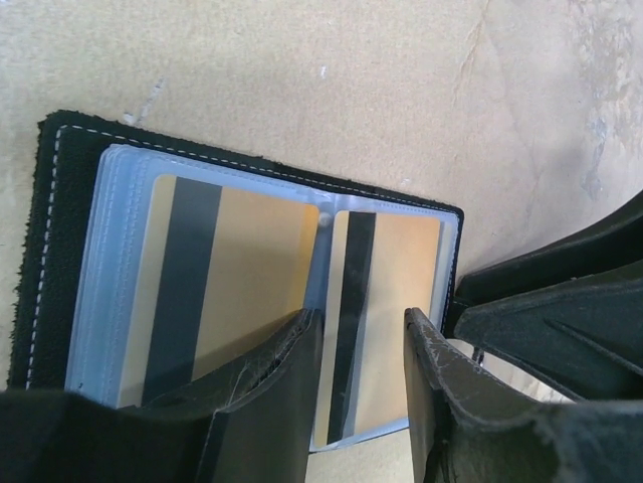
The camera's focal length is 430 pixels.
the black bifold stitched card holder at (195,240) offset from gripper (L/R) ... left: 4 centimetres
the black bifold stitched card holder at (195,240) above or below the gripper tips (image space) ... above
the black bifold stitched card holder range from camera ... 12 centimetres
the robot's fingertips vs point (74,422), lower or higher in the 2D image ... higher
